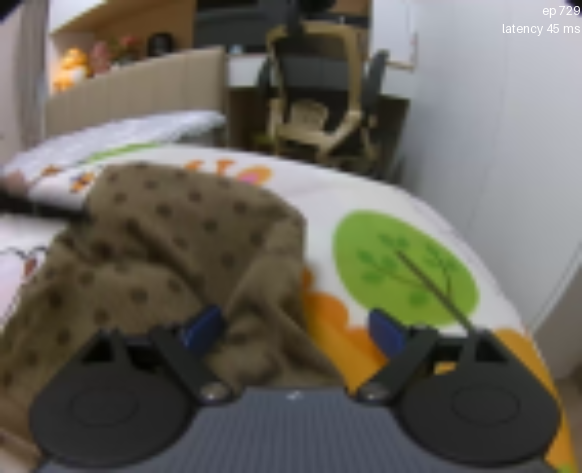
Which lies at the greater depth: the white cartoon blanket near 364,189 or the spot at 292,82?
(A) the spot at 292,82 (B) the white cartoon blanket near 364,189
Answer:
(A)
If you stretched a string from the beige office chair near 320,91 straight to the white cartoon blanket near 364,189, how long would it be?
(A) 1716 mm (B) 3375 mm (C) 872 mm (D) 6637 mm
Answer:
(C)
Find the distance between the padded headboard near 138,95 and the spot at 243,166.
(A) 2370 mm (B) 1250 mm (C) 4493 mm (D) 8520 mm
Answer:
(B)
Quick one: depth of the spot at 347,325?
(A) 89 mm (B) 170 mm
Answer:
(B)
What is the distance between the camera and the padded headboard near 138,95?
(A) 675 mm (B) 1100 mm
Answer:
(B)
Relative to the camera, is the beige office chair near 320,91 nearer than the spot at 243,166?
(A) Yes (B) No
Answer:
(B)
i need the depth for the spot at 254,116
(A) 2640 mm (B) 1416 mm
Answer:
(B)
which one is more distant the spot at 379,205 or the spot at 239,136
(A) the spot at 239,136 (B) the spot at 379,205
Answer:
(A)
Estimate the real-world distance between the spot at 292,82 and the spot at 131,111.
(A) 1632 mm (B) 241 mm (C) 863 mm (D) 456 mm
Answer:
(C)
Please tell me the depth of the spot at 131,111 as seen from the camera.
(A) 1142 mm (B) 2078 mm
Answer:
(A)
